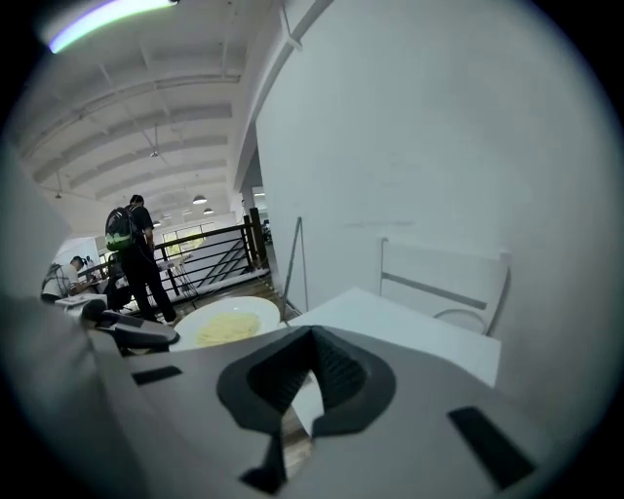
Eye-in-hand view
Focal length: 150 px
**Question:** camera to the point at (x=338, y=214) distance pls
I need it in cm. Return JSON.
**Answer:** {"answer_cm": 60.5}

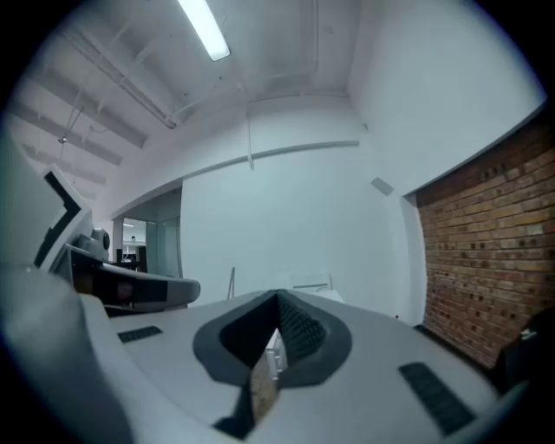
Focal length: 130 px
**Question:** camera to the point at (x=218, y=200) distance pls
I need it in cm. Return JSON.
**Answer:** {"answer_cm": 134.1}

